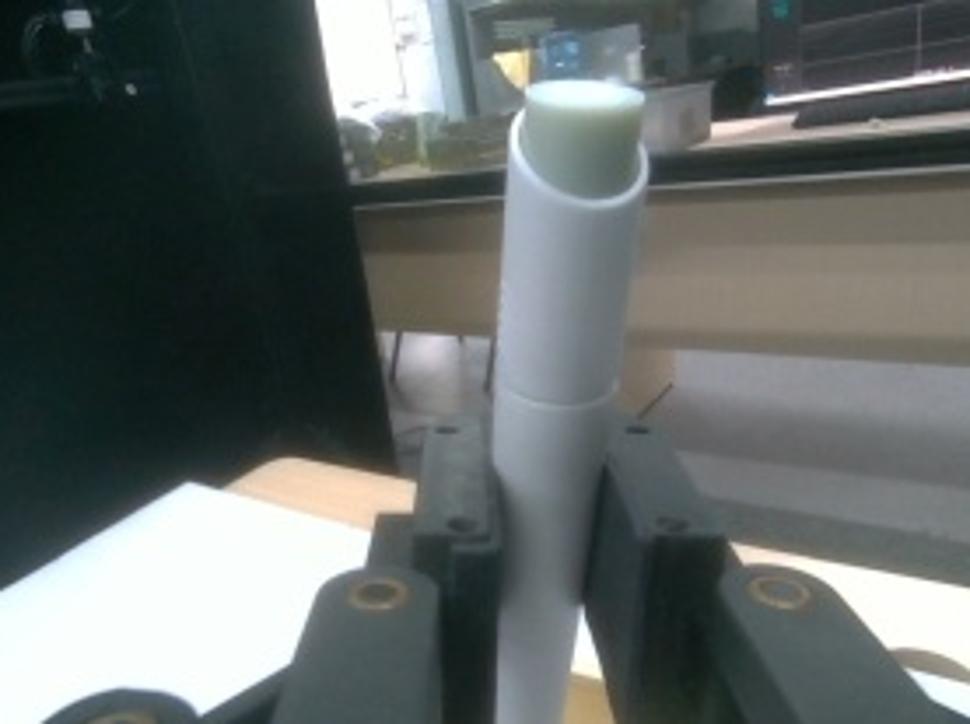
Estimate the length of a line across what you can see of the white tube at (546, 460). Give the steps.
Real span: about 1.2 cm
Edge pixels: (493, 457), (602, 464)
Apparent span = sqrt((602 - 493)^2 + (464 - 457)^2) = 109 px
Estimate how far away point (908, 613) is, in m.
0.401
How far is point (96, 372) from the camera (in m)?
1.126
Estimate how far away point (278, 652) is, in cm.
42.2
